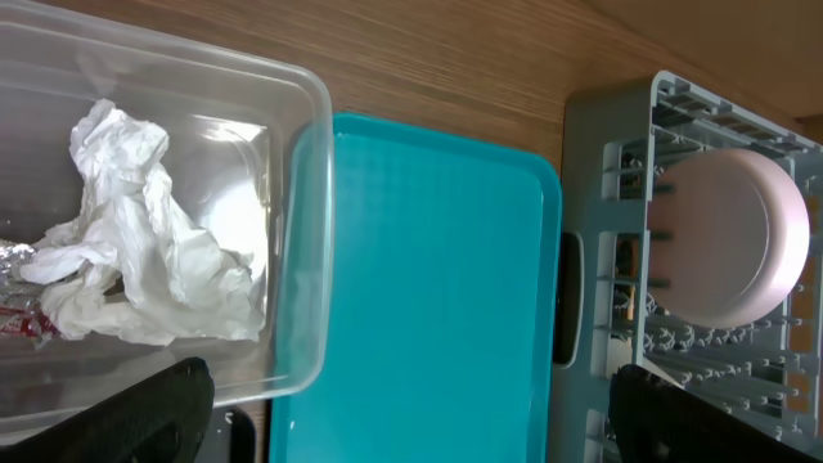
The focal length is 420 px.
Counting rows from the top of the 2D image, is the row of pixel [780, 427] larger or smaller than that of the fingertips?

Larger

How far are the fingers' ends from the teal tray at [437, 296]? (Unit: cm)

31.7 cm

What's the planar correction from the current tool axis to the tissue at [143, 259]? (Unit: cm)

Left 16.2 cm; down 5.2 cm

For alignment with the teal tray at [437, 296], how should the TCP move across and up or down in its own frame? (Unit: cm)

Right 2.5 cm; down 16.4 cm

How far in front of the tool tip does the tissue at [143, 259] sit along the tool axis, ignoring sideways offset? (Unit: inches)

5.8 in

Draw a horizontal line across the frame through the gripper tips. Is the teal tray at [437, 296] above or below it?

Above

